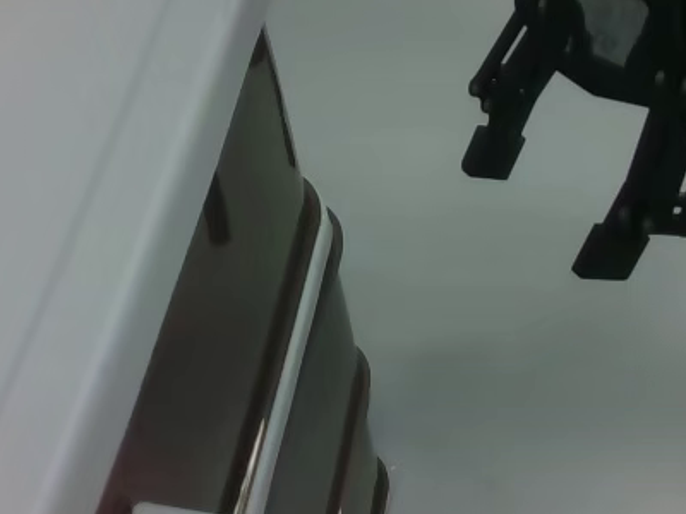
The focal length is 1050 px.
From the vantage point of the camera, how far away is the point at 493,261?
61.3cm

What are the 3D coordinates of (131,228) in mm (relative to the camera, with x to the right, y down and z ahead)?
(-43, -6, 213)

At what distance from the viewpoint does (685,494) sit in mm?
531

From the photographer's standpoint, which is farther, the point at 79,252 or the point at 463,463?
the point at 463,463

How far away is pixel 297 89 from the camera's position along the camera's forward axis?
0.703 metres

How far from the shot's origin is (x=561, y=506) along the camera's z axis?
0.536 meters

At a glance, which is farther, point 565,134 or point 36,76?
point 565,134

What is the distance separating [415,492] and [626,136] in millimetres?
252

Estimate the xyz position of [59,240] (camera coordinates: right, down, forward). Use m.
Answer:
(-0.059, -0.003, 0.217)

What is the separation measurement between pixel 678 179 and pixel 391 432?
240mm

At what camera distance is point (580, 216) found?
24.35 inches

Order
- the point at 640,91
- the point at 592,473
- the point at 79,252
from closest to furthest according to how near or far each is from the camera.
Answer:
the point at 79,252 < the point at 640,91 < the point at 592,473

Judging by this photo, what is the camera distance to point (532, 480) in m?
0.545

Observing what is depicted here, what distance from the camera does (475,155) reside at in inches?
18.93

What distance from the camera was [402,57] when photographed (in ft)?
2.310

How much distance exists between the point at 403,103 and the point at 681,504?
0.300 metres

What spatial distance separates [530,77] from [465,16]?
0.272 metres

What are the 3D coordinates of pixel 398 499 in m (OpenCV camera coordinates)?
(0.029, 0.127, 0.550)

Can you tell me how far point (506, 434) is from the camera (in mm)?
559

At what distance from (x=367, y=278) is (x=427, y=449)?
0.367ft

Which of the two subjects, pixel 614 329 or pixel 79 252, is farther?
pixel 614 329

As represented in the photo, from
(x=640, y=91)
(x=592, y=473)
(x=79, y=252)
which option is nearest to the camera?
(x=79, y=252)

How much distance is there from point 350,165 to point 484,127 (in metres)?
0.197
